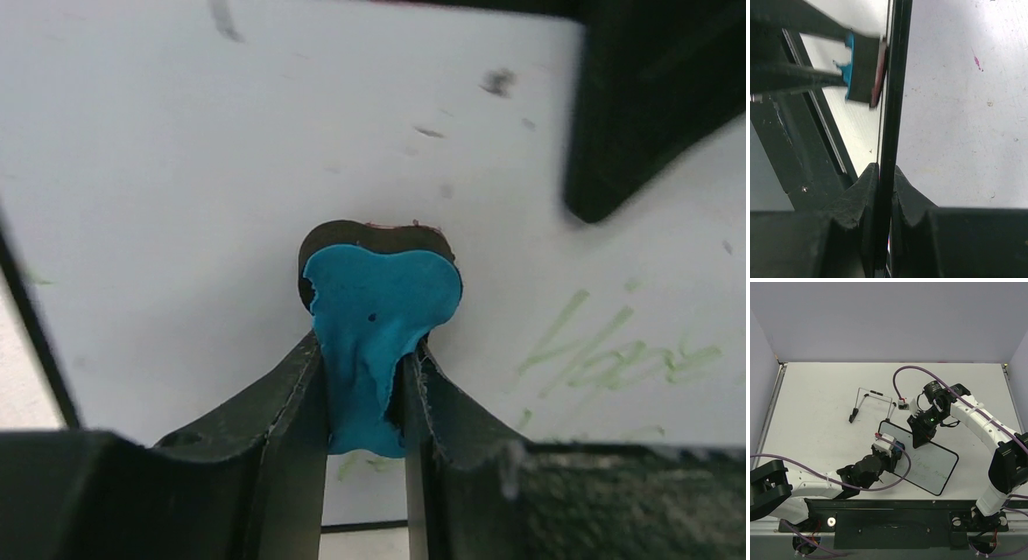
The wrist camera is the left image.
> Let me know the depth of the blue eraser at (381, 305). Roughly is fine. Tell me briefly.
Estimated at 0.12 metres.
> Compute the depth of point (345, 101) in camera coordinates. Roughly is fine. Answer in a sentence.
Its depth is about 0.11 metres.
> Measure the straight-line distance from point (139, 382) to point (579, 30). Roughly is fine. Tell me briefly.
Roughly 0.15 metres in a straight line.
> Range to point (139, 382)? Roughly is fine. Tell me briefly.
Maybe 0.16 metres.
